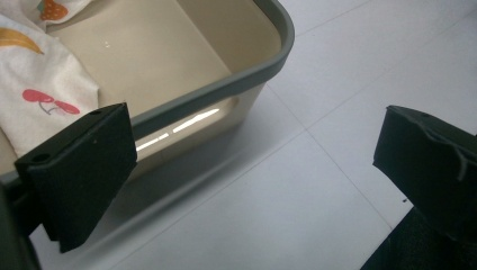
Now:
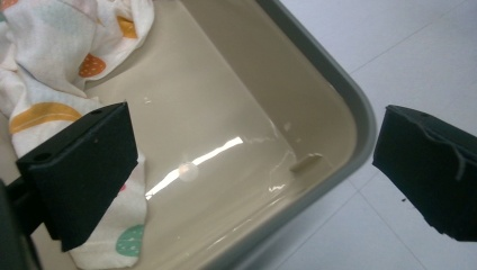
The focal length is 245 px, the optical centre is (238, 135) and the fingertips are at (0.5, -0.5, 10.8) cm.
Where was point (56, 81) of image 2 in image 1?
[11, 12]
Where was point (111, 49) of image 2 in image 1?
out of view
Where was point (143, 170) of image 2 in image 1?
[96, 97]
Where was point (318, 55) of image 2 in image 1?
out of view
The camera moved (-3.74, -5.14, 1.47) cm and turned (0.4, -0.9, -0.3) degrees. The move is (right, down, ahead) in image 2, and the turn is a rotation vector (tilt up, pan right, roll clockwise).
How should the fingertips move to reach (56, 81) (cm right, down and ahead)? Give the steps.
In image 1: (11, 12)
Lens distortion: small
With the camera's turn undone = (11, 12) rotated by (-0.4, 0.9, 0.3) degrees = (19, 15)
Shift in y = 15 − 81 = -66 px
Pixels from centre = 15 − 135 = -120 px
Depth = (focal length × move down − pixels from centre × move ahead) / shift = (245 × (-5.14) − (-120) × 1.47) / (-66) = (-1259.3 − (-176.4)) / (-66) = -1082.9 / (-66) = 16.4 cm
Right of the camera = (x − centre x) × depth / focal length = (56 − 238) × 16.4 / 245 = -12.2 cm
Down from the camera = (y − centre y) × depth / focal length = (81 − 135) × 16.4 / 245 = -3.6 cm
From the fingertips = (right, down, depth) − fingertips = (-12.2, -3.6, 16.4) − (0.5, -0.5, 10.8) = (-12.7, -3.1, 5.6) cm
Is that point where the fingertips would close? no
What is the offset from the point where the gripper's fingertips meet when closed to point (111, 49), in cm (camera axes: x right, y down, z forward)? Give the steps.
In image 1: out of view, so can't triangulate
Depth ≈ 21.3 cm
Right of the camera = (x − centre x) × depth / focal length = (111 − 238) × 21.3 / 245 = -11.0 cm
Down from the camera = (y − centre y) × depth / focal length = (49 − 135) × 21.3 / 245 = -7.5 cm
From the fingertips = (right, down, depth) − fingertips = (-11.0, -7.5, 21.3) − (0.5, -0.5, 10.8) = (-11.5, -7.0, 10.5) cm
Is that point where the fingertips would close? no
